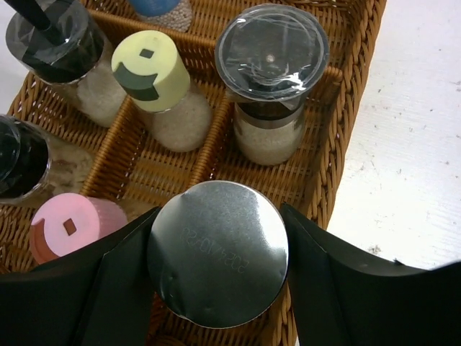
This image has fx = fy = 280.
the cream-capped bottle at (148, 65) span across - 44 mm.
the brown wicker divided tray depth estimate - 285 mm.
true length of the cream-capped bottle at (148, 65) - 110 mm.
